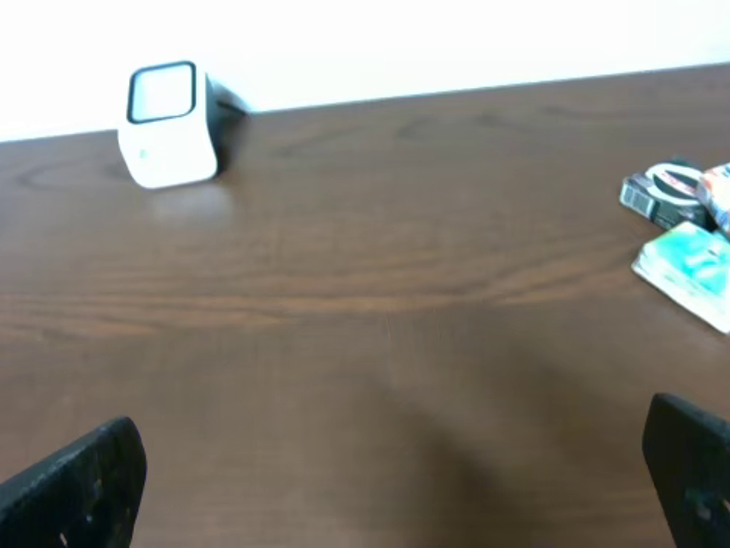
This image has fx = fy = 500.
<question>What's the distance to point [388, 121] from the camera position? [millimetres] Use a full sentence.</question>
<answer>The distance from the camera to point [388, 121] comes out to 570 mm.</answer>
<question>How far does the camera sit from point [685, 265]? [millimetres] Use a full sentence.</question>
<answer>The picture puts point [685, 265] at a depth of 316 mm.</answer>
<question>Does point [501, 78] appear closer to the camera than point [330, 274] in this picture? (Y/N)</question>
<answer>N</answer>
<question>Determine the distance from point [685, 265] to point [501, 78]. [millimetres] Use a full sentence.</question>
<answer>The vector from point [685, 265] to point [501, 78] has a length of 356 mm.</answer>
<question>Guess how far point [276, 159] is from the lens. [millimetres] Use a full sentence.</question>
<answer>Looking through the camera, point [276, 159] is about 540 mm away.</answer>
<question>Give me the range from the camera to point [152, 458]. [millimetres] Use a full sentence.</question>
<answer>The camera is separated from point [152, 458] by 304 mm.</answer>
